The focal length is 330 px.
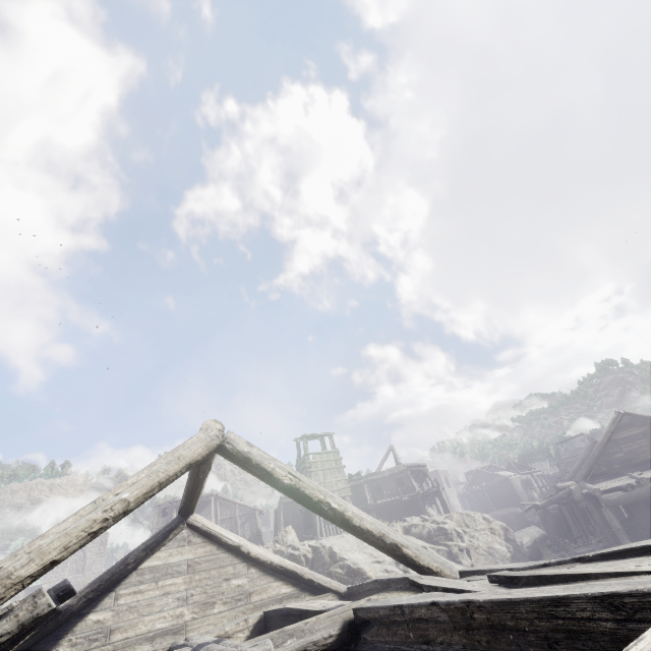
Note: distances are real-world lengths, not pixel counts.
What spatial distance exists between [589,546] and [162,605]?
24.1m

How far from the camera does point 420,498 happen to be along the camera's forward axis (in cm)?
3150

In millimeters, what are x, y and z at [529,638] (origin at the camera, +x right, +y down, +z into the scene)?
(1882, 2887, 3004)

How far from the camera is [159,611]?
7402 mm

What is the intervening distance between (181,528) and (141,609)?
1.67m

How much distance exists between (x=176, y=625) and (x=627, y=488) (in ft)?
70.3

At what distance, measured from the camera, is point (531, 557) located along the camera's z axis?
25.8 m

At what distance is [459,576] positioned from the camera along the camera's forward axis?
20.1 feet

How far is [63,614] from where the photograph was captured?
6.62m

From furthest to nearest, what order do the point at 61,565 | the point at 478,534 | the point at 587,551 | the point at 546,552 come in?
the point at 61,565
the point at 546,552
the point at 478,534
the point at 587,551

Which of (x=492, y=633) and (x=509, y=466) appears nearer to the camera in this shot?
(x=492, y=633)

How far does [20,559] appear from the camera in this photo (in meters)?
3.74

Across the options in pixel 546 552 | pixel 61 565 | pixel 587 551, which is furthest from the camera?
pixel 61 565

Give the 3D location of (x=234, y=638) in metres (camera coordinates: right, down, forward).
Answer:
(-2.12, 7.30, 7.59)

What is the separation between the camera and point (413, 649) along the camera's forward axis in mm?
4055

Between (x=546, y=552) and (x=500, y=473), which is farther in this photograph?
(x=500, y=473)

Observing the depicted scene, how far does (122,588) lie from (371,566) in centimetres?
1382

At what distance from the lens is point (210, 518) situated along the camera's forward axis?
135 ft

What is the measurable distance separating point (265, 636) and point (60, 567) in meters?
54.8

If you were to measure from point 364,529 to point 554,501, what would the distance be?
24.7 m

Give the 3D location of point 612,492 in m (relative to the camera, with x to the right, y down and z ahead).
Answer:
(15.17, 8.84, 17.19)

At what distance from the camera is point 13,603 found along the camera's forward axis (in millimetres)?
3645

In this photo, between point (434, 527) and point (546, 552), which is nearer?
point (434, 527)
